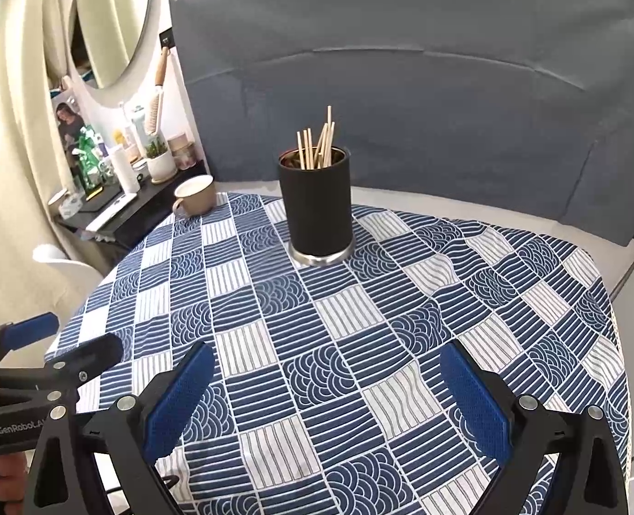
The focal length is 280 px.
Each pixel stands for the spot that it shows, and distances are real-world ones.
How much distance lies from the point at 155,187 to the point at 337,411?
705 mm

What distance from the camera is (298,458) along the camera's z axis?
0.783ft

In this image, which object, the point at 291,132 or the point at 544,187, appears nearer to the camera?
the point at 544,187

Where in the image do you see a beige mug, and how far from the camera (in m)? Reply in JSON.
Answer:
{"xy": [195, 194], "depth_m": 0.584}

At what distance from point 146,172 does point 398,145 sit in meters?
0.726

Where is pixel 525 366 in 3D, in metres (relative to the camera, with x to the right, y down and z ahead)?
(0.267, 0.139, 0.268)

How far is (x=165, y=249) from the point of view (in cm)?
54.8

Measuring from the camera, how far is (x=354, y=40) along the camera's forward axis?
404 millimetres

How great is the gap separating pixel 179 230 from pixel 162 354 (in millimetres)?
330

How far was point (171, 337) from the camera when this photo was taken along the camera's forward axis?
0.374m

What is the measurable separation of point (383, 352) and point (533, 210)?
466 mm

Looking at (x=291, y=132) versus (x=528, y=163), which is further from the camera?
(x=291, y=132)

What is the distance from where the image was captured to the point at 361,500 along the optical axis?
0.644 feet

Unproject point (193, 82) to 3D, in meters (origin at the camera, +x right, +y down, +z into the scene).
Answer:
(-0.322, -0.457, 0.580)

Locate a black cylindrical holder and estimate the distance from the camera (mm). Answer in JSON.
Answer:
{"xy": [316, 205], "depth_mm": 394}

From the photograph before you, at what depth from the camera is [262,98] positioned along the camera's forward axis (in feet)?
1.824

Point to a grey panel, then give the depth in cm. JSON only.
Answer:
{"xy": [415, 97], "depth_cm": 43.9}

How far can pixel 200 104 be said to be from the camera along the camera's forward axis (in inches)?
24.40

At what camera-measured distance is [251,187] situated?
0.748 m

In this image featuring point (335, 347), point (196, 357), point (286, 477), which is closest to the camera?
point (196, 357)
